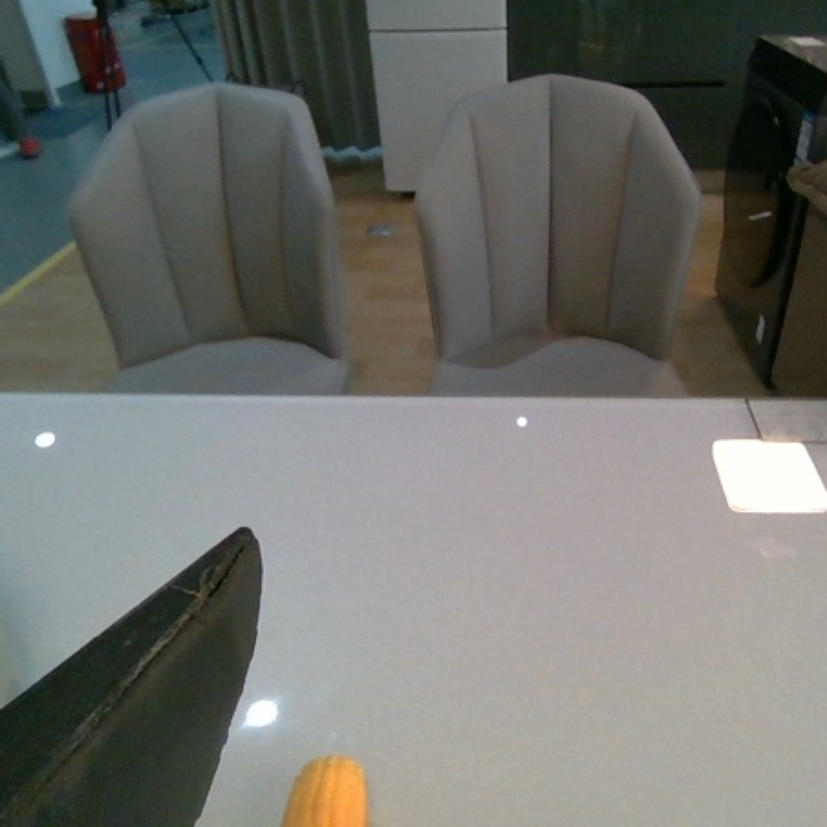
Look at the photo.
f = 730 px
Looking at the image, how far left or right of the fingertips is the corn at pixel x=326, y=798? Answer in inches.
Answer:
3.8 in to the left.
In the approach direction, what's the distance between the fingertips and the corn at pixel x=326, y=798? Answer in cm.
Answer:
13.9 cm.
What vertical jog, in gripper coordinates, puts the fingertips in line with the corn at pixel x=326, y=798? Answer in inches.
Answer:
11.5 in down.
